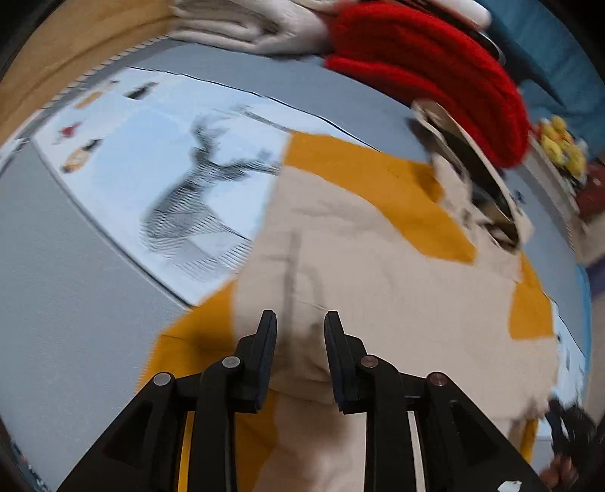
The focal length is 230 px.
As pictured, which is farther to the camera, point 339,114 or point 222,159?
point 339,114

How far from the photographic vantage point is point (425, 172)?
0.877 ft

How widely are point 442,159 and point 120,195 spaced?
16.18 inches

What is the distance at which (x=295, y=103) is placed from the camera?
330 millimetres

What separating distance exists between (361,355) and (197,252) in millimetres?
166

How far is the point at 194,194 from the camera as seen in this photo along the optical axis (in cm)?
21.8

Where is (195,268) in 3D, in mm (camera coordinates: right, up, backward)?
(-92, -10, -188)

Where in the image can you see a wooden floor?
(57, 49)

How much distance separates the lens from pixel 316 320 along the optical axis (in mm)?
162

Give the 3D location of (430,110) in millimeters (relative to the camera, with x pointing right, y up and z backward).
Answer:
(276, 315, -368)

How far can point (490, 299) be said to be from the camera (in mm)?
240

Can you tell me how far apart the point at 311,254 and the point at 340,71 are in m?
0.510

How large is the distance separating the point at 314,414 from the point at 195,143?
0.320 m

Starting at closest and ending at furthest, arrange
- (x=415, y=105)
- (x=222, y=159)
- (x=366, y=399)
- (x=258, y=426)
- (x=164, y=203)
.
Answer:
(x=366, y=399) → (x=258, y=426) → (x=164, y=203) → (x=222, y=159) → (x=415, y=105)

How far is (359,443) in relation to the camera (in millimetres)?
146

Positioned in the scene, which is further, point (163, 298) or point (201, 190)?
point (201, 190)

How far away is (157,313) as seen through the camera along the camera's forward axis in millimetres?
164

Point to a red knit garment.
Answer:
(427, 69)

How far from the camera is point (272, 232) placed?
185 millimetres
